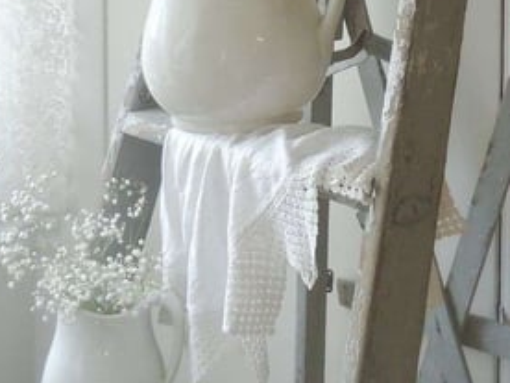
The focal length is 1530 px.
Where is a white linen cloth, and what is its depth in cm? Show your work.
Pixel: (254, 224)
Edges: (191, 369), (316, 128)
Apparent span = √((316 - 191)² + (369 - 128)²) = 271 px
Physical span ≈ 26.8 cm
Depth = focal length · physical span / apparent span = 1530 · 26.8 / 271 = 151.3 cm
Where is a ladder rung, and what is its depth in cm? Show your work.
Pixel: (161, 126)
Edges: (126, 117), (366, 208)
Apparent span = √((366 - 126)² + (208 - 117)²) = 257 px
Physical span ≈ 28.6 cm
Depth = focal length · physical span / apparent span = 1530 · 28.6 / 257 = 170.3 cm
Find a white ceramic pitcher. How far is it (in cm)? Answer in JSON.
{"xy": [239, 12], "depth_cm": 156.1}
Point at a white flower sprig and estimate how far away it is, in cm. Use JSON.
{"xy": [74, 250], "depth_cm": 178.9}
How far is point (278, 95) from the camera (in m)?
1.570
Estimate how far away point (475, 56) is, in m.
1.819
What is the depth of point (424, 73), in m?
1.389
